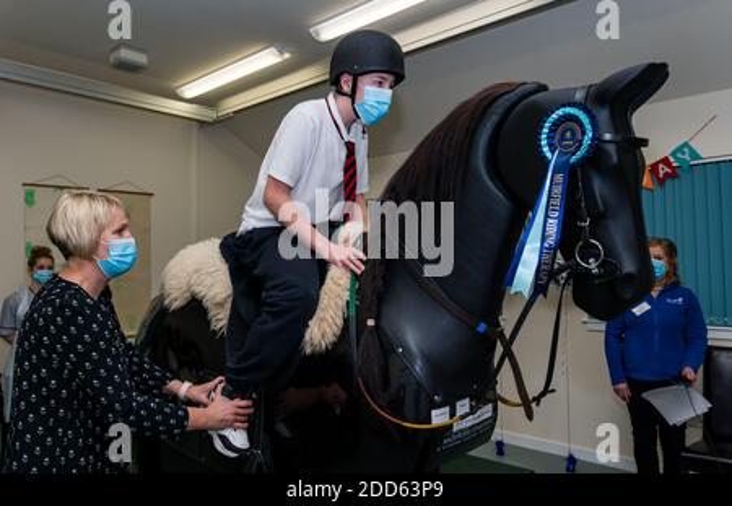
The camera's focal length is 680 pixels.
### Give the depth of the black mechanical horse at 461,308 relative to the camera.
approx. 6.2 ft

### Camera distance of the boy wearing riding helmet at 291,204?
approx. 7.1 ft

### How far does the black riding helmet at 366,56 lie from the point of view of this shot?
approx. 7.1 ft

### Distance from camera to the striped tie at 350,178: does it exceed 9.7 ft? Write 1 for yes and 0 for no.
0

